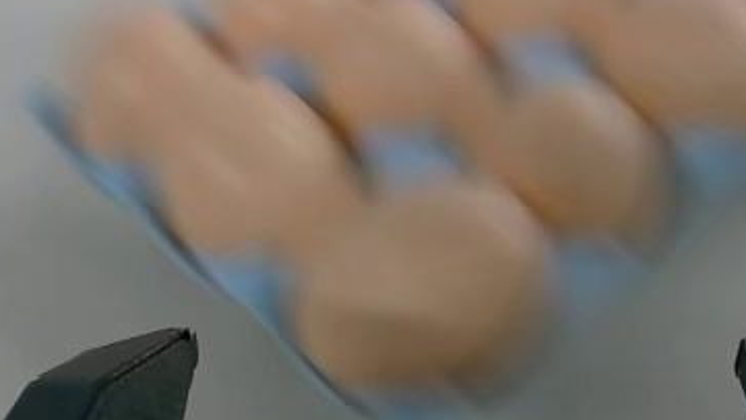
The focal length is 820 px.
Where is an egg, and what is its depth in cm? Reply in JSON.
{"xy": [418, 294], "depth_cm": 15.5}
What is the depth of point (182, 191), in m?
0.168
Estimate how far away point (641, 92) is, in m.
0.180
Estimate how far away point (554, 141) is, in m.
0.171
